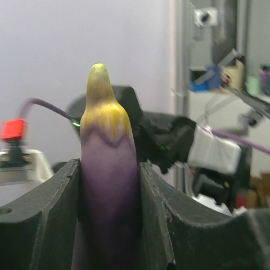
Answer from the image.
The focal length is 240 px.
Looking through the camera, the spot at (136, 169) is about 13.2 cm away.
The extra depth of the spot at (110, 56) over the spot at (15, 216) is 50.5 cm.
The vector from the spot at (110, 56) to the eggplant near (108, 168) has a length of 49.0 cm.
